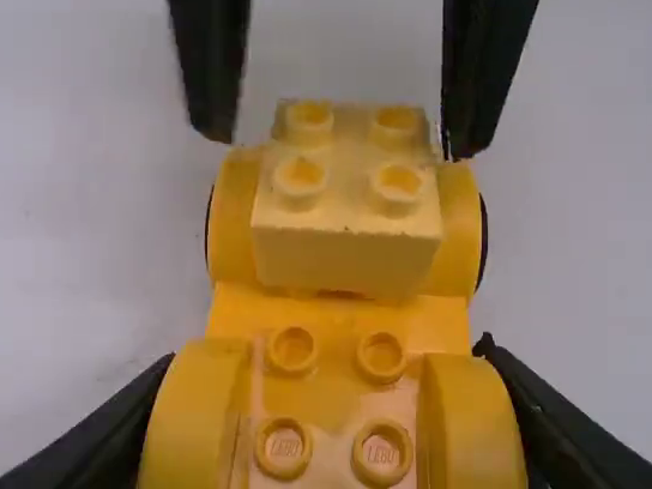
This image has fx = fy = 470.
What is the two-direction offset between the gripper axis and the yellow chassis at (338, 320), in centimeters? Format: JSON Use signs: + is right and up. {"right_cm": 0.1, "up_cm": 1.3}
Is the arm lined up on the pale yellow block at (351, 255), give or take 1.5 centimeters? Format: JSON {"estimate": false}
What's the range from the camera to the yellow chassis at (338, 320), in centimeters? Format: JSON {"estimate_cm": 9.1}
